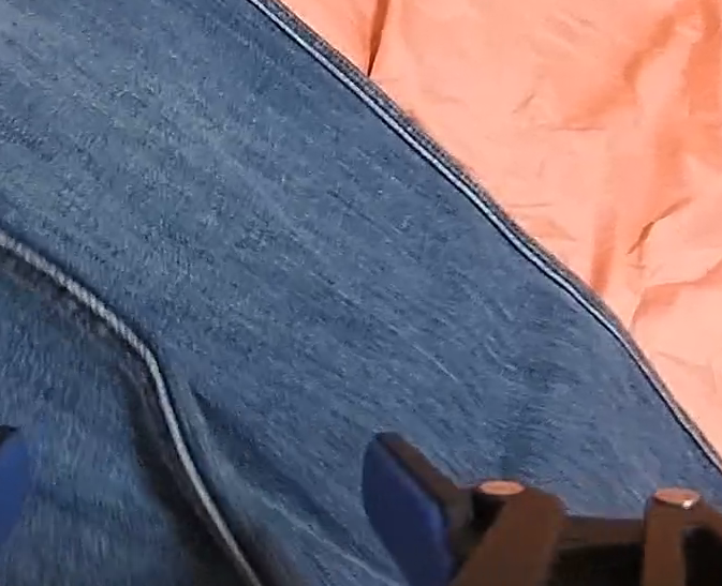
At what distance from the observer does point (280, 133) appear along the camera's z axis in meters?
0.303

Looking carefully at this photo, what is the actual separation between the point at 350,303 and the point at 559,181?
0.189m

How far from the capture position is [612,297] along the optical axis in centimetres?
41.5

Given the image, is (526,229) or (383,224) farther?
(526,229)

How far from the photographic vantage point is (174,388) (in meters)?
0.222

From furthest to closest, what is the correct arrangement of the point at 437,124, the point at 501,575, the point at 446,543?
the point at 437,124
the point at 446,543
the point at 501,575

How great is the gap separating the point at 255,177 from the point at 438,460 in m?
0.123

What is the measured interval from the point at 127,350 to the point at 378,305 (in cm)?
11.0

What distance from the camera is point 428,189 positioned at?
1.140 feet

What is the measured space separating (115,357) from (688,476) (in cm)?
32.1

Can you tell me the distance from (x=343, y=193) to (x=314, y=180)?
14mm

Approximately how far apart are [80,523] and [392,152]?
0.706 ft

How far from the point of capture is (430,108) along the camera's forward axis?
1.223ft

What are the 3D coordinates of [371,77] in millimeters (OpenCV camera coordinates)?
(7, -98, 353)

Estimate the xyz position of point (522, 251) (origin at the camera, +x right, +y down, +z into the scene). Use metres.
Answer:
(0.078, -0.019, 0.374)

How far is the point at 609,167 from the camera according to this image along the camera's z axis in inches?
18.59

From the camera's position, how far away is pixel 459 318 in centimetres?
32.5

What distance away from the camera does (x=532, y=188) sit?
40.4 centimetres

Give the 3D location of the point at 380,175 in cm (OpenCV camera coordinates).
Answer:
(0.9, -4.9, 33.0)

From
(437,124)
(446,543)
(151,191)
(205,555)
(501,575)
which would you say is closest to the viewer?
(501,575)

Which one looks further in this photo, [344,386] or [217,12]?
[217,12]

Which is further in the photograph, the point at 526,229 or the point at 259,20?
the point at 526,229

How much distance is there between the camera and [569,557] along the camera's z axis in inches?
3.44
